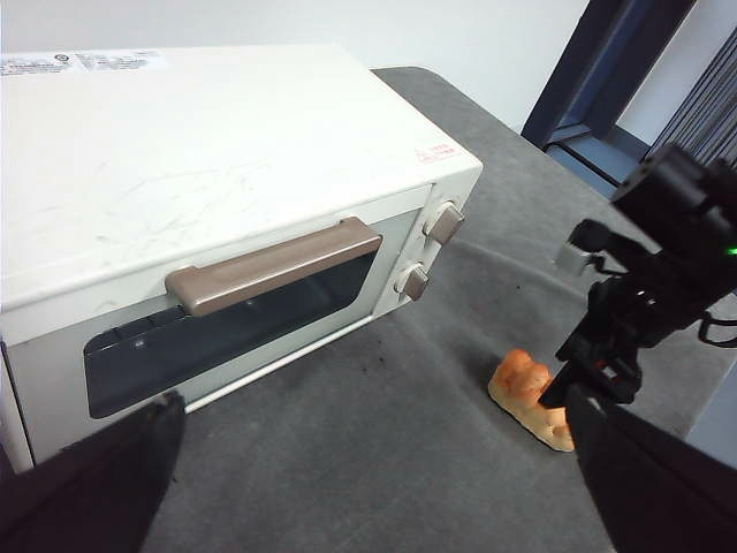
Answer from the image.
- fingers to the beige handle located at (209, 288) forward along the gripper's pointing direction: 14.8 cm
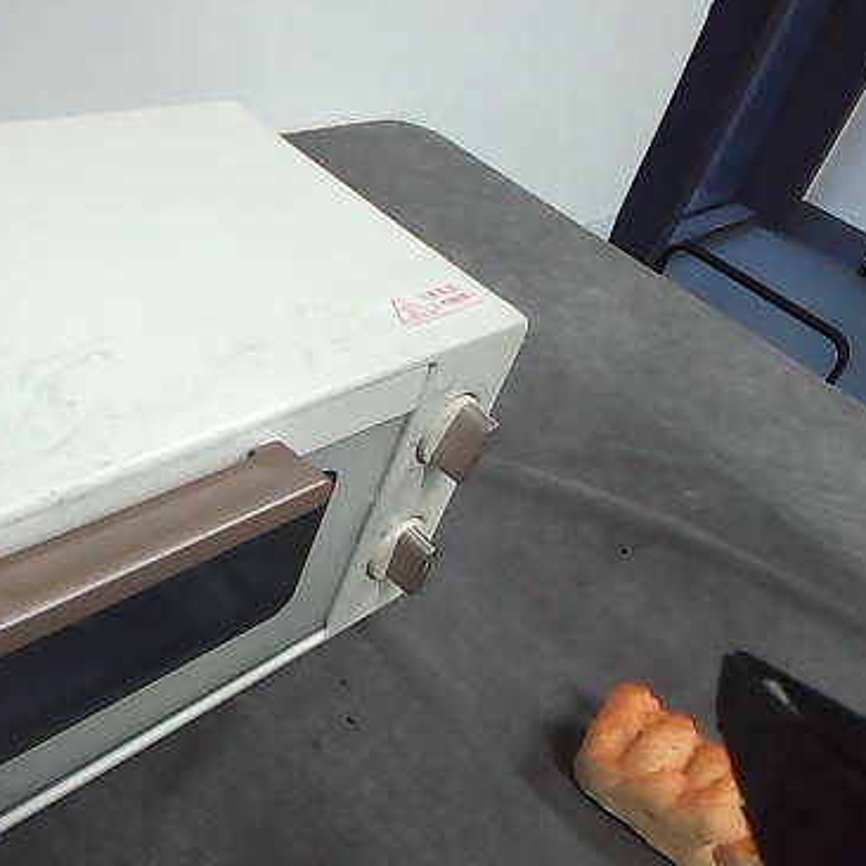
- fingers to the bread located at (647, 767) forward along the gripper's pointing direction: 31.4 cm
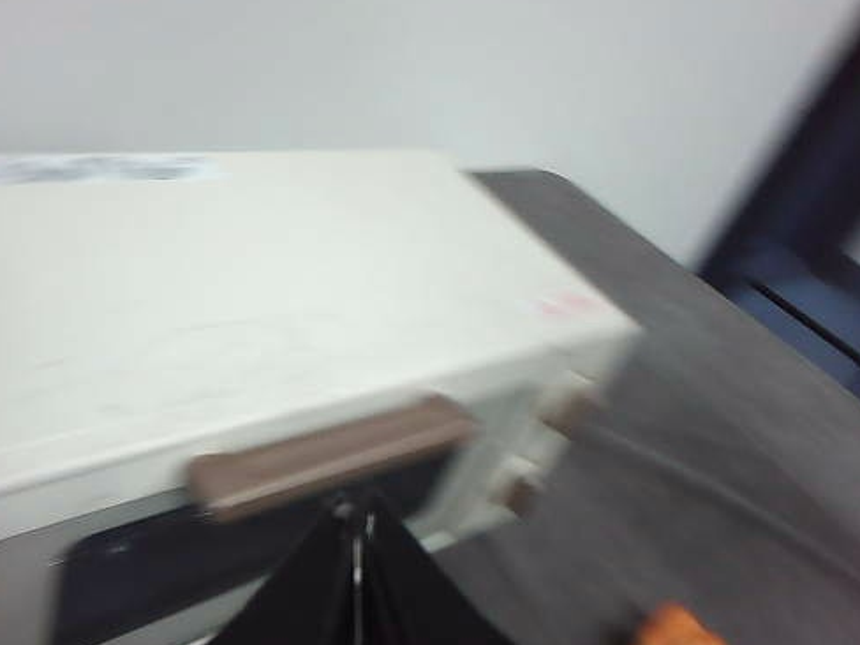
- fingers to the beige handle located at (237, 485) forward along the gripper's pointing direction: 15.7 cm
